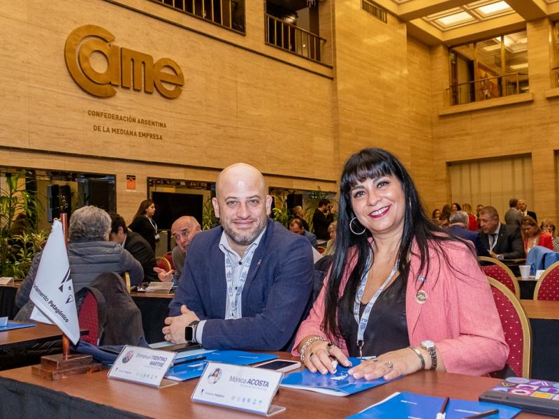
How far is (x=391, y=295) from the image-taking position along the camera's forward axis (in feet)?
6.72

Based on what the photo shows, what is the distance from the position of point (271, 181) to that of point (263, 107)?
1.50 m

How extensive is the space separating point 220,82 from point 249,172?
8.72 metres

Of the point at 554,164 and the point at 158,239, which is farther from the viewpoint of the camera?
the point at 554,164

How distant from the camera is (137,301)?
16.0 feet

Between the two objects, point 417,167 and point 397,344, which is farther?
point 417,167

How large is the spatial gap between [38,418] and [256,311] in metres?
1.11

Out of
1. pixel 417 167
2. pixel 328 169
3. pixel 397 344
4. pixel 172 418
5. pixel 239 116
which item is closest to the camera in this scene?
pixel 172 418

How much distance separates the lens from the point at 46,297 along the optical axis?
5.70 feet

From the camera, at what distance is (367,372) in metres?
1.51

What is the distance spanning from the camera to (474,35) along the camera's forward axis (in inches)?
651

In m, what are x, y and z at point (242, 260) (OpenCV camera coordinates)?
(-0.16, 0.23, 2.58)

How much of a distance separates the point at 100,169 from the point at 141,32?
2433 mm

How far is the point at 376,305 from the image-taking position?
2061 millimetres

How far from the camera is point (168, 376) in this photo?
5.26ft

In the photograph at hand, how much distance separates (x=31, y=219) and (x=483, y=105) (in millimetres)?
12846

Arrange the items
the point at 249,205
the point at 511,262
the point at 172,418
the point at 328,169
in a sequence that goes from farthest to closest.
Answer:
the point at 328,169 → the point at 511,262 → the point at 249,205 → the point at 172,418

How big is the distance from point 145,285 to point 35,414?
366 cm

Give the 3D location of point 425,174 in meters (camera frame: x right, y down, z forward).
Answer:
(4.18, -1.01, 16.88)

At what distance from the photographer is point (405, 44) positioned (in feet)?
51.6

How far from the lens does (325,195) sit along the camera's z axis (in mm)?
13375

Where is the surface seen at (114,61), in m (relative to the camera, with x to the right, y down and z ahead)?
(-2.57, -2.30, 9.15)

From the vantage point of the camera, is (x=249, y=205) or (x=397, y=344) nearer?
(x=397, y=344)
